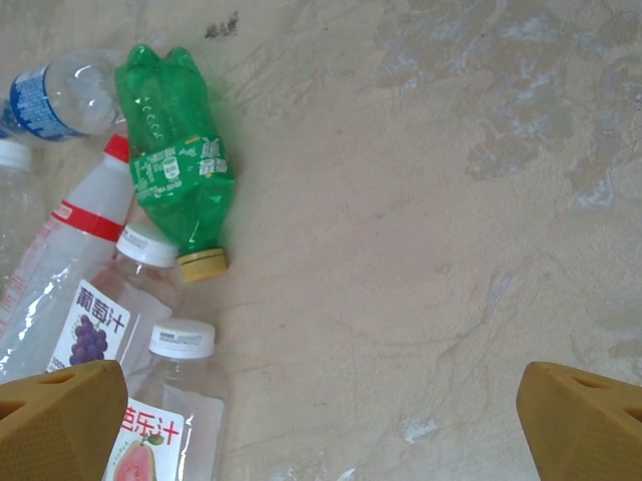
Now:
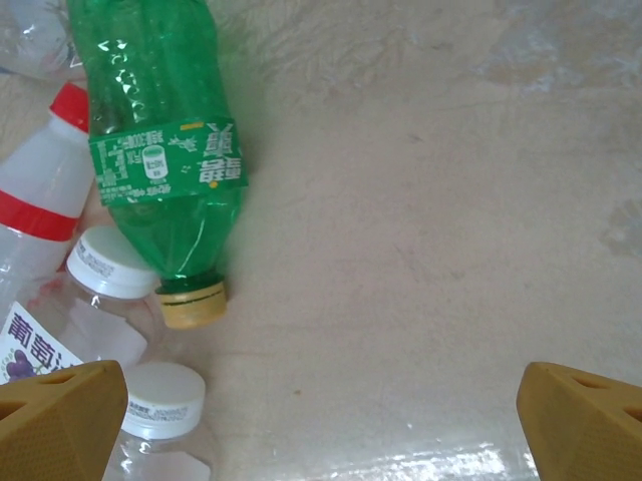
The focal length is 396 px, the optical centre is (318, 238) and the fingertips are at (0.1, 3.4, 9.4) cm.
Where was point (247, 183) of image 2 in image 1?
[234, 179]
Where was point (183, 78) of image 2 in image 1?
[185, 113]
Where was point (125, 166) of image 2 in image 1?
[152, 174]
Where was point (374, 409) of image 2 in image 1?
[337, 326]
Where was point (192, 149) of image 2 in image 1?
[193, 155]
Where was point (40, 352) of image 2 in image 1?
[98, 311]
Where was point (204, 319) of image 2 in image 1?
[209, 273]
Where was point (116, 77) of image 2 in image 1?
[145, 120]
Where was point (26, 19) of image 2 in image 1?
[89, 95]
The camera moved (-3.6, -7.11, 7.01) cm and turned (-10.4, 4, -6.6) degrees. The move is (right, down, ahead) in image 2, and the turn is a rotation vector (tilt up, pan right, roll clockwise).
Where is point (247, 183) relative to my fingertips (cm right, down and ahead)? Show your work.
Same point in image 1: (234, 179)
Lens distortion: small
Without the rotation = (234, 179) rotated by (10.4, -4, 6.6) degrees = (212, 89)
Shift in y = 89 − 183 = -94 px
Pixels from centre = 89 − 238 = -149 px
Depth = (focal length × move down − pixels from centre × move ahead) / shift = (396 × (-7.11) − (-149) × 7.01) / (-94) = (-2815.56 − (-1044.49)) / (-94) = -1771.07 / (-94) = 18.8 cm
Right of the camera = (x − centre x) × depth / focal length = (247 − 318) × 18.8 / 396 = -3.4 cm
Down from the camera = (y − centre y) × depth / focal length = (183 − 238) × 18.8 / 396 = -2.6 cm
Offset = (right, down, depth) − fingertips = (-3.4, -2.6, 18.8) − (0.1, 3.4, 9.4) = (-3.5, -6.0, 9.4) cm
Between the fingers? no
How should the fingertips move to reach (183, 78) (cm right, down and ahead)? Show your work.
Same point in image 1: (185, 113)
Lens distortion: small
Without the rotation = (185, 113) rotated by (10.4, -4, 6.6) degrees = (162, 5)
Shift in y = 5 − 78 = -73 px
Pixels from centre = 5 − 238 = -233 px
Depth = (focal length × move down − pixels from centre × move ahead) / shift = (396 × (-7.11) − (-233) × 7.01) / (-73) = (-2815.56 − (-1633.33)) / (-73) = -1182.23 / (-73) = 16.2 cm
Right of the camera = (x − centre x) × depth / focal length = (183 − 318) × 16.2 / 396 = -5.5 cm
Down from the camera = (y − centre y) × depth / focal length = (78 − 238) × 16.2 / 396 = -6.5 cm
Offset = (right, down, depth) − fingertips = (-5.5, -6.5, 16.2) − (0.1, 3.4, 9.4) = (-5.6, -9.9, 6.8) cm
Between the fingers? no
